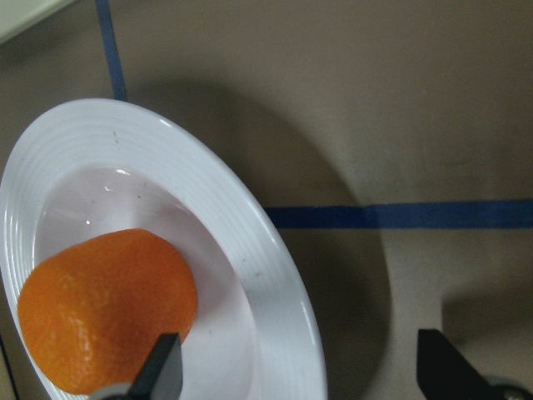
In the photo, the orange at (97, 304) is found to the left of the gripper.
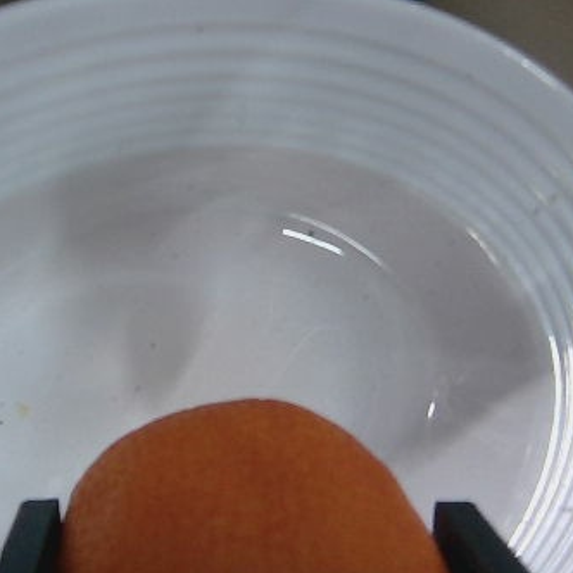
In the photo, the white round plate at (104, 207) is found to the left of the gripper.
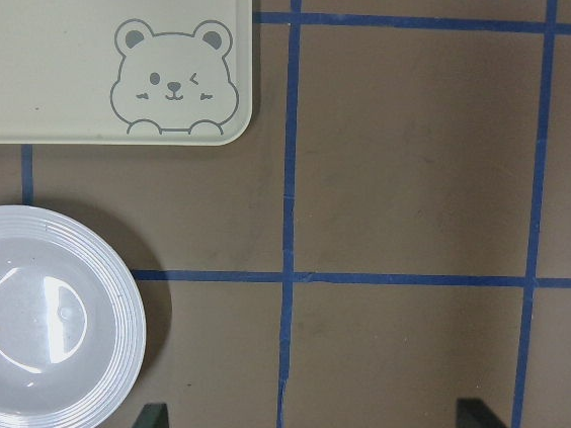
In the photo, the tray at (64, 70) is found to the left of the gripper.
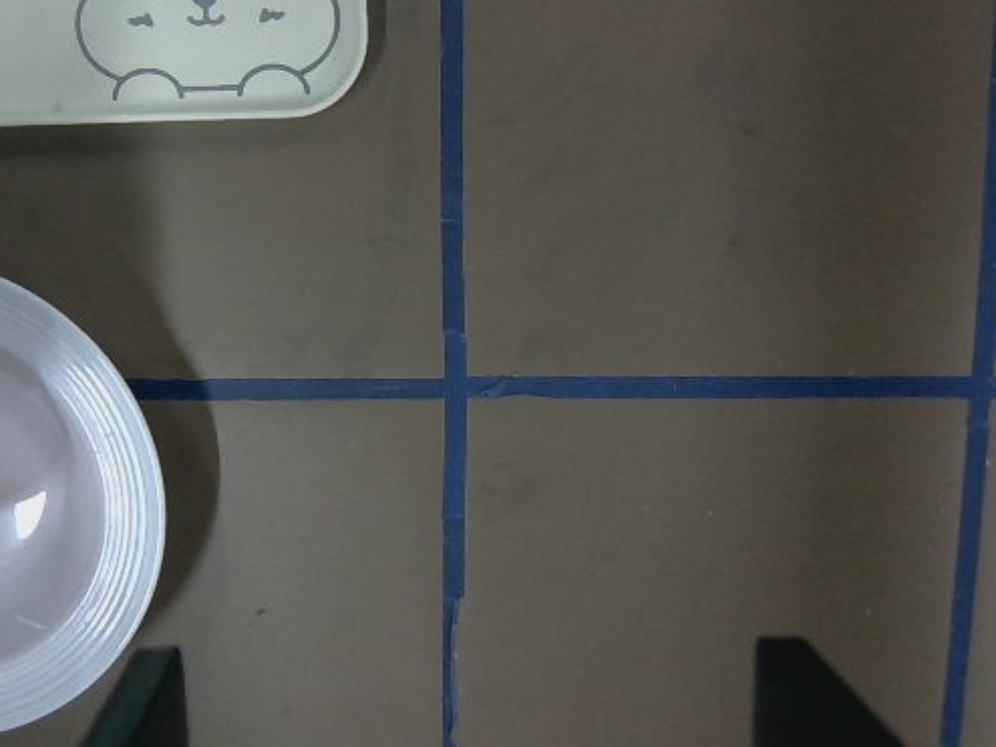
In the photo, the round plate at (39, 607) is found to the left of the gripper.
